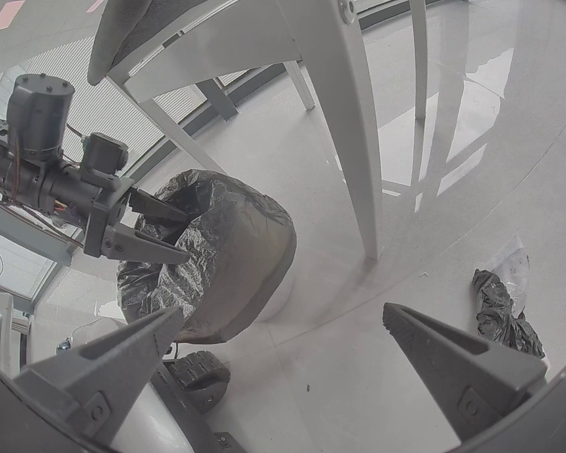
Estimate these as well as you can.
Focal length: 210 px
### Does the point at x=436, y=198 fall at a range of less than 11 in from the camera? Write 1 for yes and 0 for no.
0

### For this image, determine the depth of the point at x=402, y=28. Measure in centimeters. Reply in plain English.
Along the camera's viewing axis, the point at x=402, y=28 is 58.7 cm out.

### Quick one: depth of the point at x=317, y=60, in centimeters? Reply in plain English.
The estimated depth of the point at x=317, y=60 from the camera is 7.7 cm.

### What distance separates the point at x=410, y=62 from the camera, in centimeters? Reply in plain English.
The z-distance from the camera to the point at x=410, y=62 is 49.8 cm.

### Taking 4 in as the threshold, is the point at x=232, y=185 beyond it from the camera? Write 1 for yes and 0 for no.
1

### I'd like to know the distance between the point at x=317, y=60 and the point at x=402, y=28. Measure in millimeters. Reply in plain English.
Going straight from the point at x=317, y=60 to the point at x=402, y=28 covers 1041 mm.

